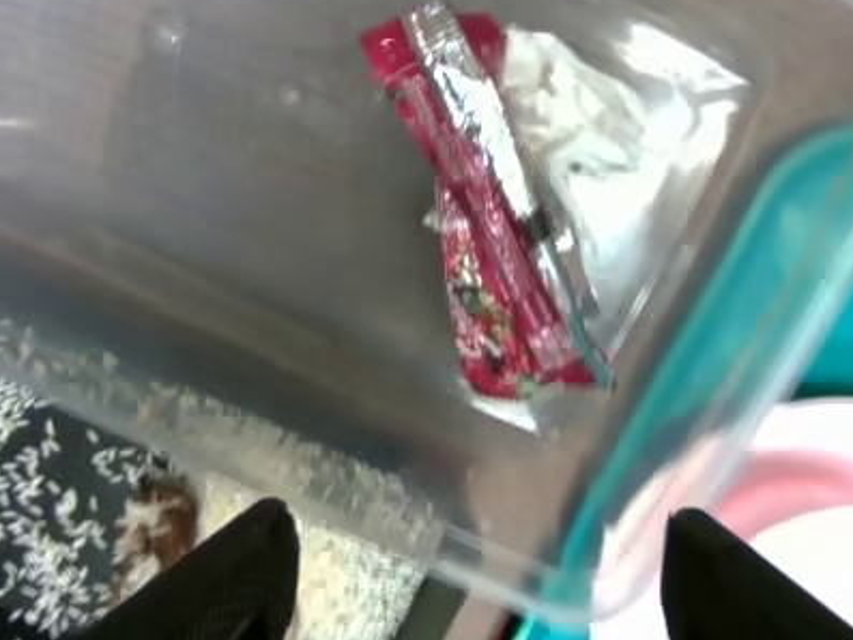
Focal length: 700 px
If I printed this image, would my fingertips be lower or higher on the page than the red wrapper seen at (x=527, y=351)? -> lower
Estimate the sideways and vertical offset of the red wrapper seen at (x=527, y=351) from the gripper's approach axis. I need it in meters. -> 0.016 meters to the right; 0.055 meters down
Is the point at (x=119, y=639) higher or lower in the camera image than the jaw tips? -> lower
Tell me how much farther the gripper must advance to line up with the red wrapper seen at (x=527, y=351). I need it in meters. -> 0.140 meters
